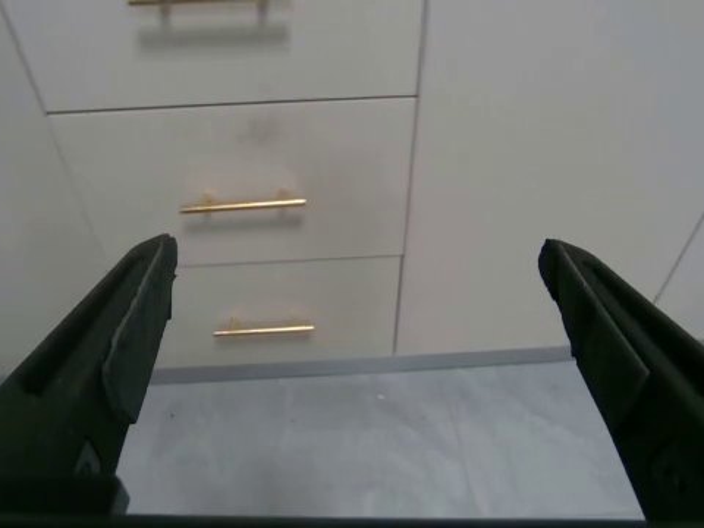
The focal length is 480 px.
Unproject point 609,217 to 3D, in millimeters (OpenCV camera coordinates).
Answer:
(383, -69, 736)

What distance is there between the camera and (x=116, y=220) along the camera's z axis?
2.158 ft

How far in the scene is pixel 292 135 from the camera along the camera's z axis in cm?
59.1

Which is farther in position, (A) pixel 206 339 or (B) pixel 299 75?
(A) pixel 206 339

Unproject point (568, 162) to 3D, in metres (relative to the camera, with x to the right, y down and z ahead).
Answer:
(0.289, -0.137, 0.658)

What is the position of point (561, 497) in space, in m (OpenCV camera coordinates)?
(0.302, 0.340, 0.710)

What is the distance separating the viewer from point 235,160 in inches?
23.89

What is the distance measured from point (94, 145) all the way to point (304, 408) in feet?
1.717

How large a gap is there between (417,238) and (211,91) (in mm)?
355

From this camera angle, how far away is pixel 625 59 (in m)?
0.568

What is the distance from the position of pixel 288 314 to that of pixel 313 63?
40.3cm

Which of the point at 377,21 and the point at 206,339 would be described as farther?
the point at 206,339

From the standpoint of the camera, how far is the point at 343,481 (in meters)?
0.730

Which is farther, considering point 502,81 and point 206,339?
point 206,339

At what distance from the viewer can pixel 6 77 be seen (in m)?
0.508

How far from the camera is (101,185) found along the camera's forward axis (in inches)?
24.24

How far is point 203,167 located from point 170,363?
391 mm

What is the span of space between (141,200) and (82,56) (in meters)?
0.194

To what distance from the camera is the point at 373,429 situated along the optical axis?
0.795 m

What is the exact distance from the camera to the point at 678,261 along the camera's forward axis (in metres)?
0.802

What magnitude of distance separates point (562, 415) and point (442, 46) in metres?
0.613
